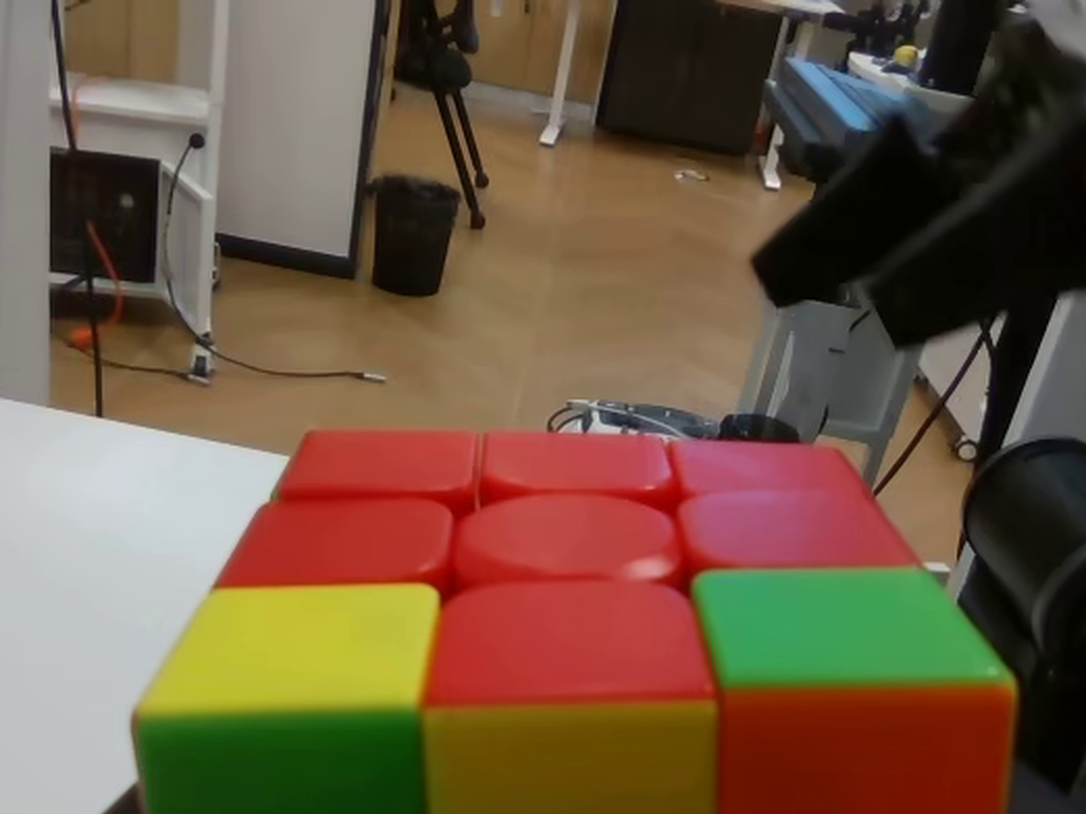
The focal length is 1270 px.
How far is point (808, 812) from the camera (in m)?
0.080
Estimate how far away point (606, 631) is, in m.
0.085
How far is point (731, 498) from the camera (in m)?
0.107
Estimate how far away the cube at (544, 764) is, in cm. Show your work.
True span ≈ 1.8 cm
Edge pixels: (427, 764), (714, 764)
Span in the image = 714 − 427 = 287 px
Distance = focal length × true span / span in the image = 1270 × 1.8 / 287 = 8.0 cm
